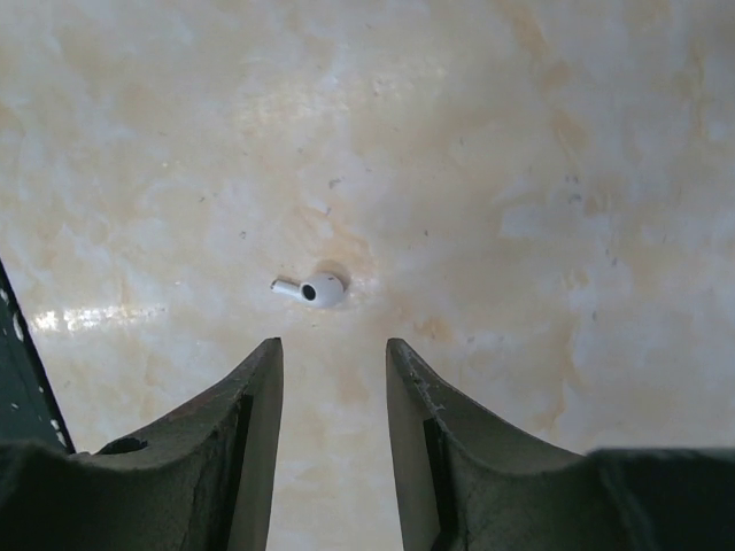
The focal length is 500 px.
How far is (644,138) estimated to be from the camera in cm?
16.9

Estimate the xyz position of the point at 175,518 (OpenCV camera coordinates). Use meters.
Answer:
(-0.021, 0.026, 0.052)

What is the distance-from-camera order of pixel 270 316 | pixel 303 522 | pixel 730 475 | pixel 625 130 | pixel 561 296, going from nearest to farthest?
pixel 730 475
pixel 625 130
pixel 561 296
pixel 270 316
pixel 303 522

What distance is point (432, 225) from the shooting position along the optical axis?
19.2 centimetres

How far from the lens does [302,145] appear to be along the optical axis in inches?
7.56

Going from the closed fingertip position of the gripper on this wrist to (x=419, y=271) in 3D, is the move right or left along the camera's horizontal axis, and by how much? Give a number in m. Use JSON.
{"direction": "right", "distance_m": 0.030}

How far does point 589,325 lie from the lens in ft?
0.634

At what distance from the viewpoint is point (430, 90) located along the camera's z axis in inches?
6.96

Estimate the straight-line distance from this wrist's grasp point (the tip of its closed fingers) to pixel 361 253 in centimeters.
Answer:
6.1

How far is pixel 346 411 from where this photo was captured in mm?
228

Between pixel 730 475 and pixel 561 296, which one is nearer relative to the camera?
pixel 730 475

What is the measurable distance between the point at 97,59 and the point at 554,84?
17.6 centimetres

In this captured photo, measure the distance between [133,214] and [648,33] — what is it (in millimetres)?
207

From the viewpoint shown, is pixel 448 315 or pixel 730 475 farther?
pixel 448 315

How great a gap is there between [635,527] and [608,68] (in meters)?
0.168

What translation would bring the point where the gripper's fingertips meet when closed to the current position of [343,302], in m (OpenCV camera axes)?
(0.000, -0.010, 0.062)

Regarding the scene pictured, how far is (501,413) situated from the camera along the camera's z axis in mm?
212

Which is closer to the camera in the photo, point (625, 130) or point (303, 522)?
point (625, 130)

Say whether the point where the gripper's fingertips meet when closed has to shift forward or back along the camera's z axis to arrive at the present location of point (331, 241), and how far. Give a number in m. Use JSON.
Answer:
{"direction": "forward", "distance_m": 0.054}

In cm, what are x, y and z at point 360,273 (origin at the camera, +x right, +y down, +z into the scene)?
(-0.3, -0.1, 20.5)

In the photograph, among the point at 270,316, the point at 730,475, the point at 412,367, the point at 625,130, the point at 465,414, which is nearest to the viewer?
the point at 730,475

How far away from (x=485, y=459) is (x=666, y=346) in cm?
16.0

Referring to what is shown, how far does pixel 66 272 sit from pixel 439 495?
0.754ft

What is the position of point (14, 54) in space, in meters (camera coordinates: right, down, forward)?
(-0.149, -0.093, 0.202)

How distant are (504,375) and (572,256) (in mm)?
56

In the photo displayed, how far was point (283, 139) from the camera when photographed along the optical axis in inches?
7.58

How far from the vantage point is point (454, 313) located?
20.2 centimetres
